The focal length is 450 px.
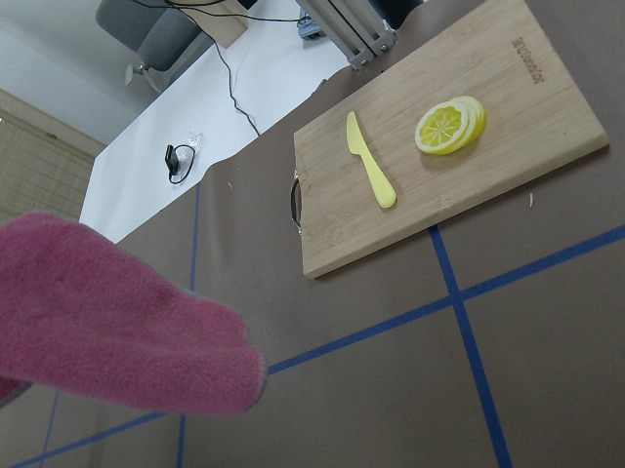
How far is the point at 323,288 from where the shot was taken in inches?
20.68

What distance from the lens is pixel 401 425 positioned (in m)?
0.40

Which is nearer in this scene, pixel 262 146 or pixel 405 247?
pixel 405 247

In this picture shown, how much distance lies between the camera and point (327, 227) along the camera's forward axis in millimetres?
537

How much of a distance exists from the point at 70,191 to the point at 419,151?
2.08 m

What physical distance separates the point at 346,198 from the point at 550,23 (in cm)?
27.9

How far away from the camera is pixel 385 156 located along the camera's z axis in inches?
20.52

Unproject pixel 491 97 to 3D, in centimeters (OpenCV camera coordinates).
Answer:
(18.0, -13.7, 45.7)

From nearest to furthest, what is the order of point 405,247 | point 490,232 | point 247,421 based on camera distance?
point 490,232 < point 405,247 < point 247,421

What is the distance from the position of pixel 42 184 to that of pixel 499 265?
2175mm

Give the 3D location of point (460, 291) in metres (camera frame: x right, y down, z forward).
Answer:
(0.134, 0.054, 0.414)

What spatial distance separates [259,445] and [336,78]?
0.50m

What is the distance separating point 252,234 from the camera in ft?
2.16

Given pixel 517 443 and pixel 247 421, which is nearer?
pixel 517 443

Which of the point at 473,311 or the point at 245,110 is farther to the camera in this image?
the point at 245,110

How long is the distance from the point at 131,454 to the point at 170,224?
387mm

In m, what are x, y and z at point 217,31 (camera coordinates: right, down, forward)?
(-0.261, -0.544, 1.220)

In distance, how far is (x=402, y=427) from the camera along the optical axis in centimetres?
39.7

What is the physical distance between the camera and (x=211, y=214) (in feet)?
2.48

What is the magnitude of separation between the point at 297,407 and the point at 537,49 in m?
0.44

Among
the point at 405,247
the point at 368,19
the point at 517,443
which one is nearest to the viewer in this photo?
the point at 517,443

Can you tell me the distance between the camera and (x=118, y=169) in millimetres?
1462

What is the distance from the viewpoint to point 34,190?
2018 millimetres
